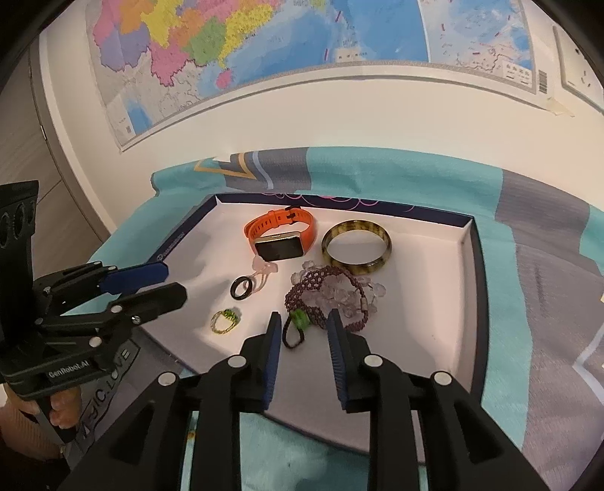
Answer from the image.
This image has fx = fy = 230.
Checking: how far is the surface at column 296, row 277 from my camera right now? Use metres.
0.183 m
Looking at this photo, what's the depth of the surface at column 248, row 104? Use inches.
10.8 in
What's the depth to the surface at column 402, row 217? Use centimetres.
19.3 cm
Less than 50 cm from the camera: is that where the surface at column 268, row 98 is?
Yes
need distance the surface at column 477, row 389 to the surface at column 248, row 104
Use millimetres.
394 mm
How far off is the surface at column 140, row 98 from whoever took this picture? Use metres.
0.318 m
